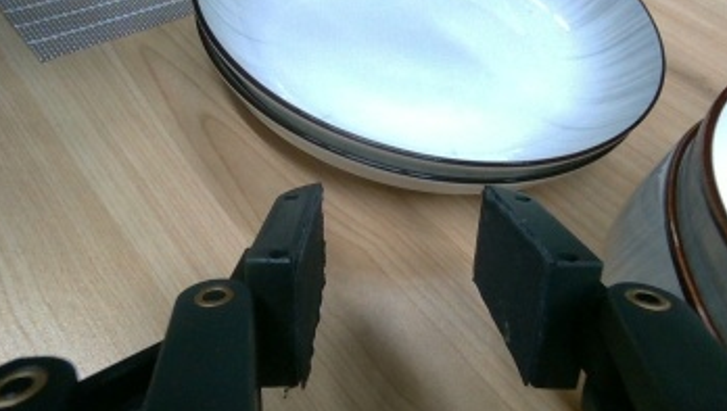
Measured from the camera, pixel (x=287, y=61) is 179 millimeters away.
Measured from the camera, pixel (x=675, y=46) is 255 millimeters away.
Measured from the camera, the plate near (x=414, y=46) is 204 millimeters away.
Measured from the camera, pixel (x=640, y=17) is 185 millimeters away.
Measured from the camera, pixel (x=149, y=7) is 206 millimeters away.
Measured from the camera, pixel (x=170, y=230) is 143 millimeters away.
